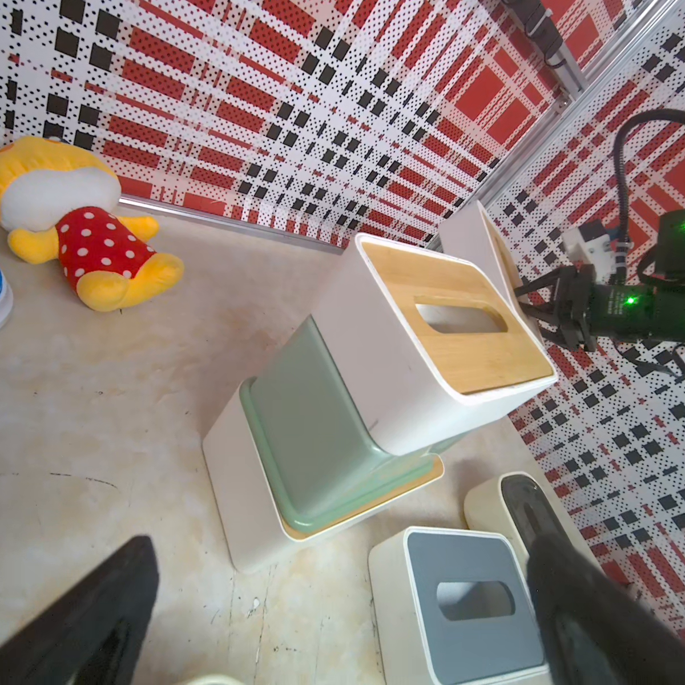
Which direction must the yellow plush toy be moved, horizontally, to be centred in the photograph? right
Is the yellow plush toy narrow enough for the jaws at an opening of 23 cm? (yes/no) yes
